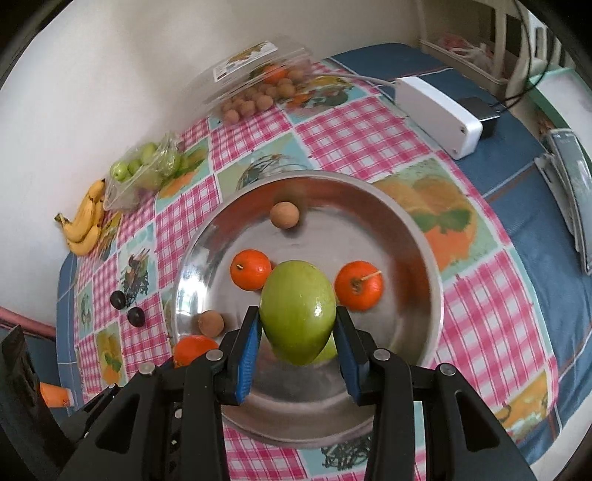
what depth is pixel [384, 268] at 0.176 metres
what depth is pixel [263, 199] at 0.217 metres
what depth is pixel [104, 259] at 0.345 metres
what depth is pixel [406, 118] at 0.218 metres
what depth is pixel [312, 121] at 0.260 metres
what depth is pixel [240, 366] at 0.076 metres
